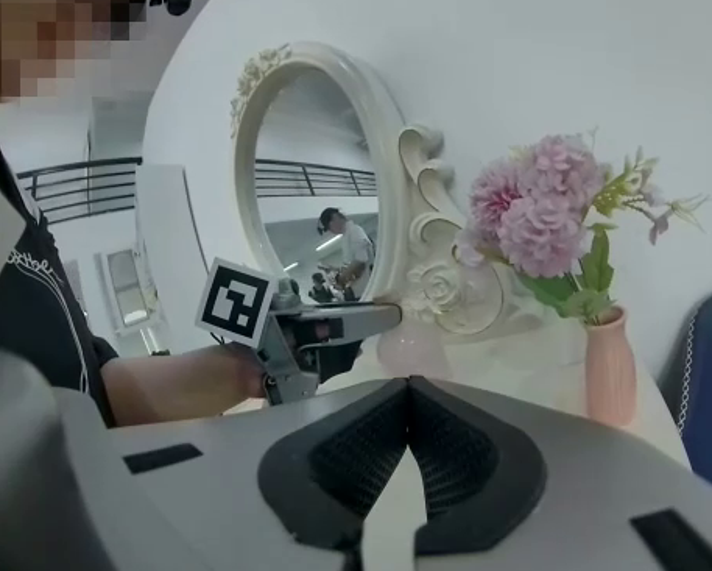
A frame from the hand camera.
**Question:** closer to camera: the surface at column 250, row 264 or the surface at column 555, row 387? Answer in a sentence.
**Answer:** Between the surface at column 555, row 387 and the surface at column 250, row 264, the nearer to the camera turns out to be the surface at column 555, row 387.

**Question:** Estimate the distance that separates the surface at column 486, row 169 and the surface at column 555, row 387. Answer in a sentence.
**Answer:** The Euclidean distance from the surface at column 486, row 169 to the surface at column 555, row 387 measures 328 mm.

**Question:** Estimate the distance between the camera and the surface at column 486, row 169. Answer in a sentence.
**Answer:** The distance between the lens and the surface at column 486, row 169 is 132 mm.

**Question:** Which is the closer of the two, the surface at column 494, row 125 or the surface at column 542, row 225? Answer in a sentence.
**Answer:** In the comparison between the surface at column 494, row 125 and the surface at column 542, row 225, the closer to the camera is the surface at column 542, row 225.

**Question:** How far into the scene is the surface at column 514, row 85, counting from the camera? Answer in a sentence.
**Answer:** From where the picture was taken, the surface at column 514, row 85 is about 197 mm away.

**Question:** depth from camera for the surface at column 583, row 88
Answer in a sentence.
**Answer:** Along the camera's viewing axis, the surface at column 583, row 88 is 144 mm out.

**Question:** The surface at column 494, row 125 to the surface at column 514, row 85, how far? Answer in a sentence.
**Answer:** Taking depth into account, the surface at column 494, row 125 and the surface at column 514, row 85 are 65 mm apart.

